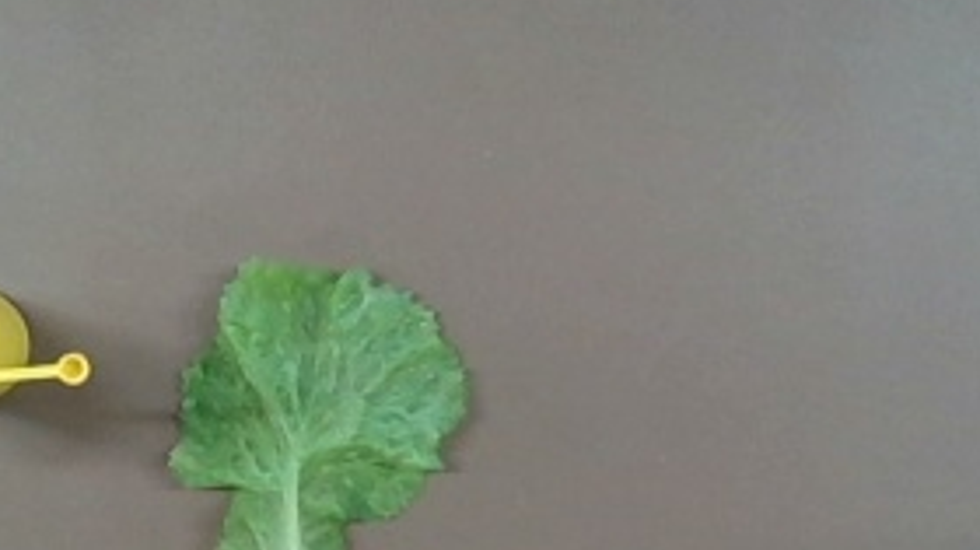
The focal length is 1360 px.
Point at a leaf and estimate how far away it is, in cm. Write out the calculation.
Position in the image: (327, 394)
Opposite edges: (184, 392), (398, 511)
Span in the image = √((398 - 184)² + (511 - 392)²) = 245 px
Actual span ≈ 10.4 cm
Depth = focal length × actual span / span in the image = 1360 × 10.4 / 245 = 57.7 cm
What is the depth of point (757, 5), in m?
0.547
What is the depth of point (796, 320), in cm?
56.6
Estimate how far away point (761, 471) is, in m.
0.576
